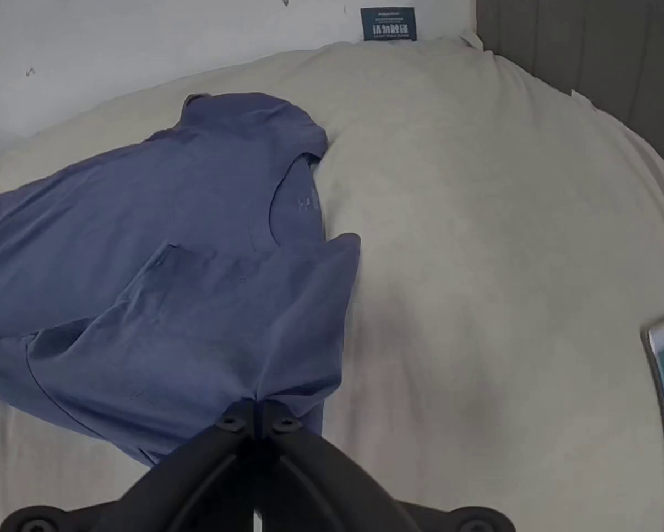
### Answer this for the image: the surface at (25,170) closer to the camera than the surface at (26,451)?
No.

### Estimate the camera's range to the surface at (502,237). (in millimeters)
251 millimetres.

### What depth would a depth sensor at the camera report for the surface at (26,479) in millimeters?
120 millimetres.

